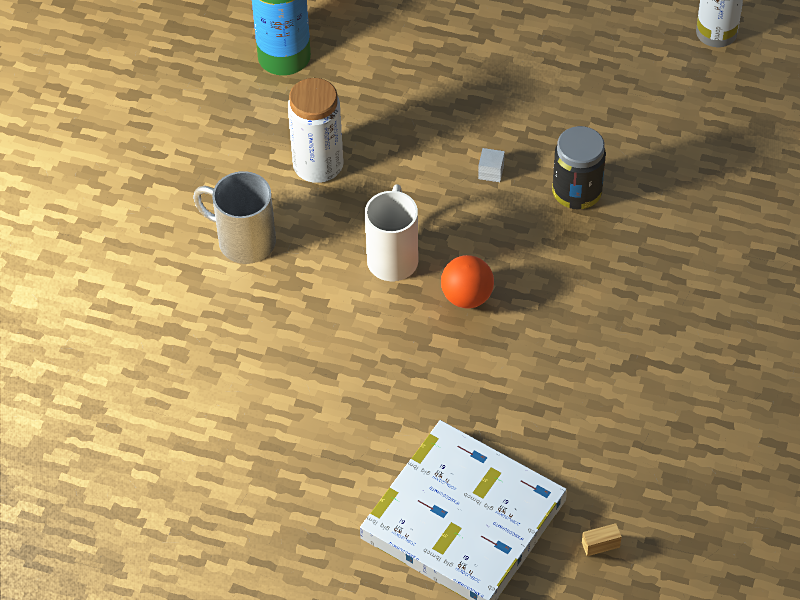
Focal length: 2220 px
| depth reading for the spot at (x=379, y=254) | 2.90 metres |
| the box at pixel (x=463, y=514) depth | 2.70 metres |
| range to the cube at pixel (x=491, y=165) | 3.01 metres |
